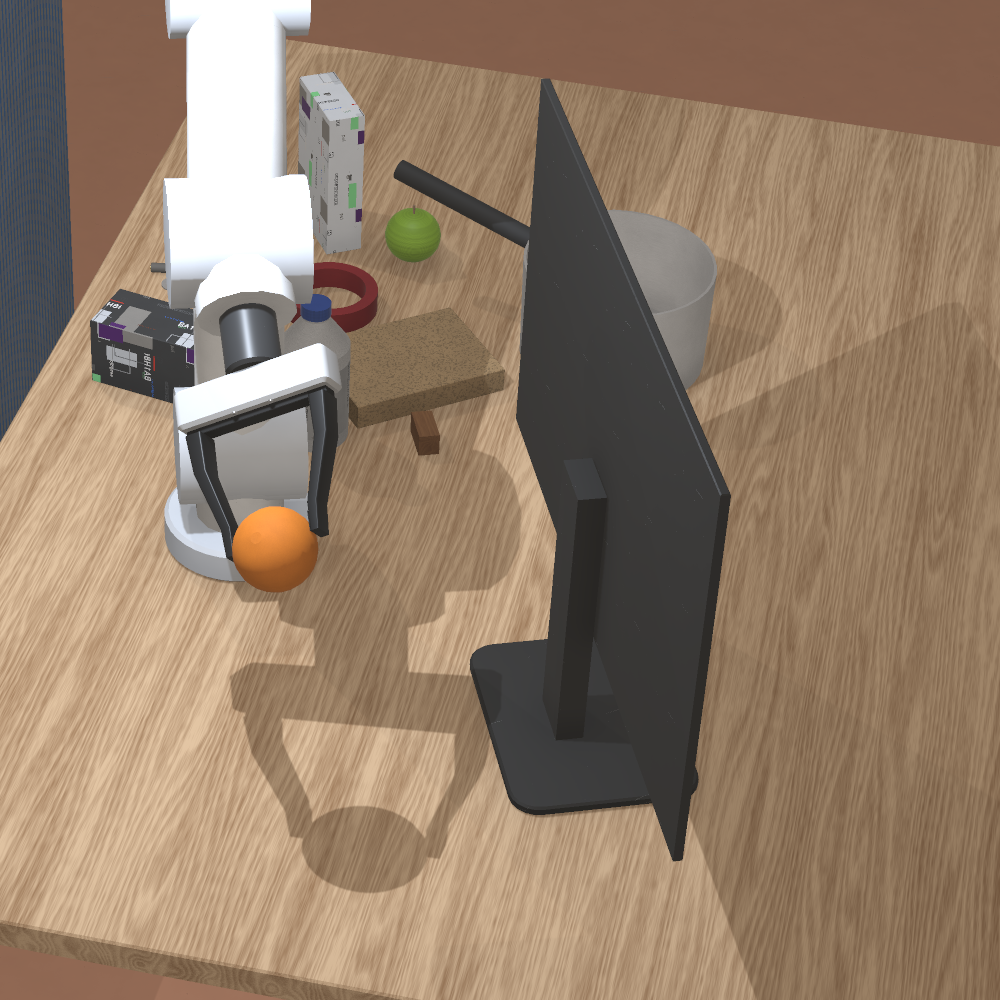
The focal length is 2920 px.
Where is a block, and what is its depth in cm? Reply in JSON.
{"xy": [425, 433], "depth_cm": 291.2}
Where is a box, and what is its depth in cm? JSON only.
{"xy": [143, 345], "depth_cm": 293.6}
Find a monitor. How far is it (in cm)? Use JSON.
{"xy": [609, 526], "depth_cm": 243.4}
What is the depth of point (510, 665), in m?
2.663
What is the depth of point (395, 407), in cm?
295.8
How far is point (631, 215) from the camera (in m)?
3.089
